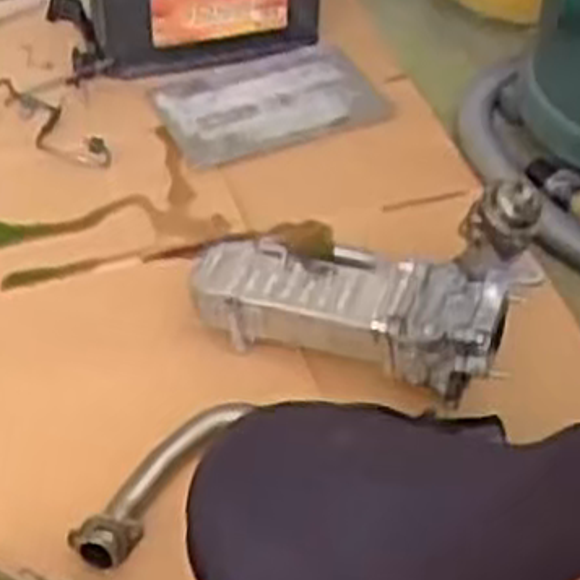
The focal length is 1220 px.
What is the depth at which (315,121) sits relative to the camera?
5.443 ft

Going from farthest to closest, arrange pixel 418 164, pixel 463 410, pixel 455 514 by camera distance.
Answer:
pixel 418 164, pixel 463 410, pixel 455 514

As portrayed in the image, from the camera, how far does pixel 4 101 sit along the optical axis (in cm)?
163.0

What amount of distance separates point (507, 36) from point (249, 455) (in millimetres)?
1352

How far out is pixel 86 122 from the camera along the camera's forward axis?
1.608 meters

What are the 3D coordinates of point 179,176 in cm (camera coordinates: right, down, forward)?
(-13.9, -14.2, 154.3)

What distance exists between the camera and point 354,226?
1.538m

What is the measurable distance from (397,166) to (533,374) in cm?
46.5

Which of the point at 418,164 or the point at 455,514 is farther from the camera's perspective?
the point at 418,164

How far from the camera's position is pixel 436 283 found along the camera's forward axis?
124.2 centimetres

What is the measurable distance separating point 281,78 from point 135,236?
0.391 m

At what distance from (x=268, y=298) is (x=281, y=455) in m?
0.748

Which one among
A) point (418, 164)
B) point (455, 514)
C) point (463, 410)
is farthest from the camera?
point (418, 164)

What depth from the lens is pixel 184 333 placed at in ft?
4.634

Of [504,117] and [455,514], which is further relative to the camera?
[504,117]

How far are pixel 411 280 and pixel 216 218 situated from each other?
13.19 inches

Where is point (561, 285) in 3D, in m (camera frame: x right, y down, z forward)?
(0.277, -0.004, 1.284)

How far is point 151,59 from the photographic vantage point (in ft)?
5.423

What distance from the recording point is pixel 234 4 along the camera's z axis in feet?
5.497

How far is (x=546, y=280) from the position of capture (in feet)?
4.056

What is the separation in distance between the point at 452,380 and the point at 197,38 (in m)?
0.704

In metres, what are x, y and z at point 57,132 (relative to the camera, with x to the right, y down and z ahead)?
(-0.304, -0.205, 1.602)
